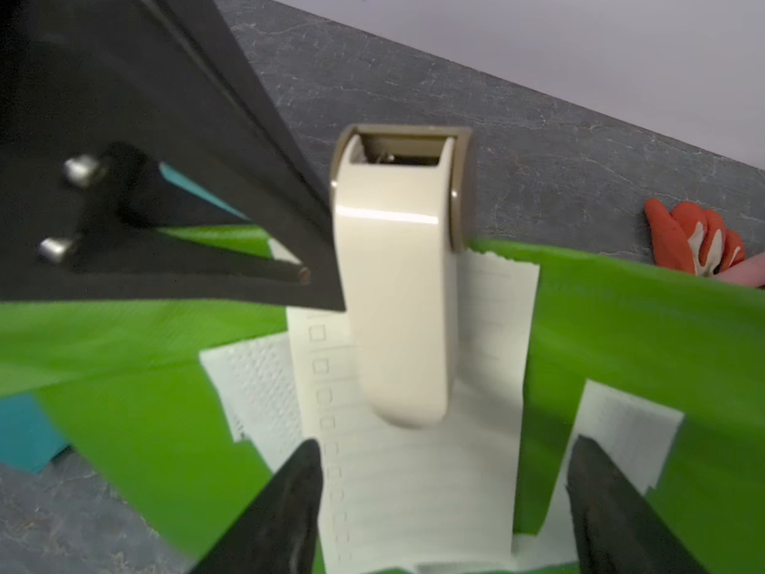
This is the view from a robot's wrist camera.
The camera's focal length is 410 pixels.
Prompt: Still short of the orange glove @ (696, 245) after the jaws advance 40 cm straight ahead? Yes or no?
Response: no

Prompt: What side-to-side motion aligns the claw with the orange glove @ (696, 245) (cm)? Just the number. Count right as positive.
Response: 22.2

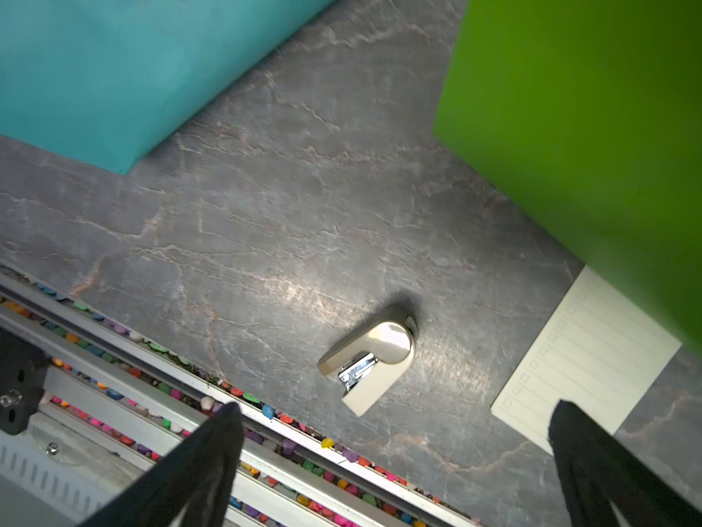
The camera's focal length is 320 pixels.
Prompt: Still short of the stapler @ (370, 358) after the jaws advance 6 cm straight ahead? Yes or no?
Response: yes

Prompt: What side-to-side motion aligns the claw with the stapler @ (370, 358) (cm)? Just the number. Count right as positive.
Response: -1.8

